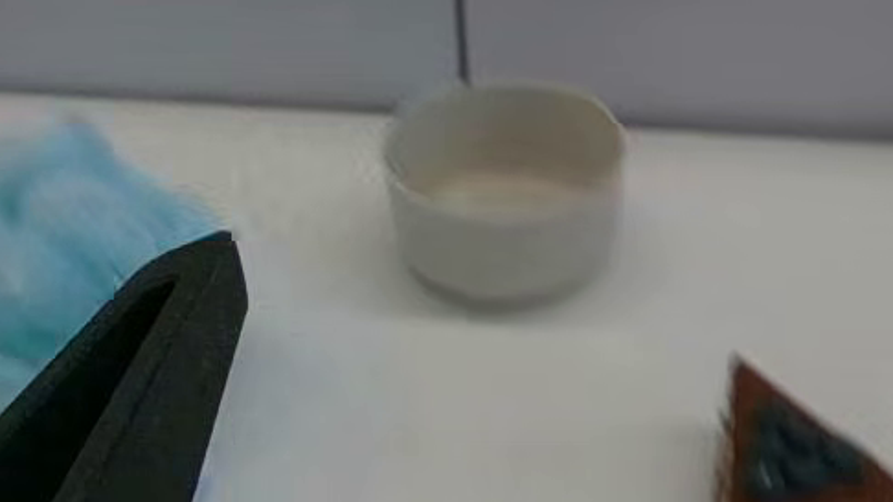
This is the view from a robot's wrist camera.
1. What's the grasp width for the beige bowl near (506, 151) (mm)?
101 millimeters.
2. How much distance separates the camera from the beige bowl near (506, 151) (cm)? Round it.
60 centimeters.
